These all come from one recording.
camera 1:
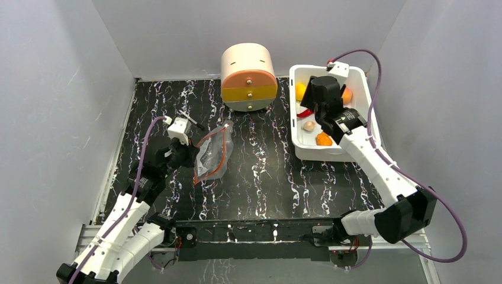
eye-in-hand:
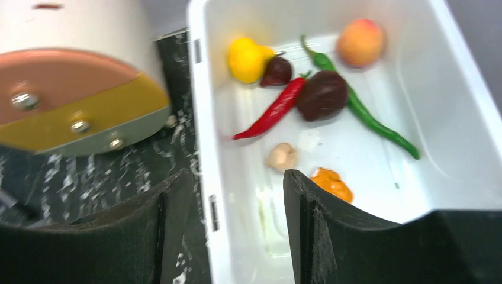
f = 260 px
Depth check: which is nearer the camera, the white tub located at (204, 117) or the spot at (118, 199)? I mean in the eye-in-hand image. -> the white tub located at (204, 117)
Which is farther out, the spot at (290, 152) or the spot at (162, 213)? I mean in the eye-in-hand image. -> the spot at (290, 152)
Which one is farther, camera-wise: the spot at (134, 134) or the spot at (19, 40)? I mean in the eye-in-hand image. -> the spot at (134, 134)
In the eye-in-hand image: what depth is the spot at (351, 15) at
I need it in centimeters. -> 43.3 cm
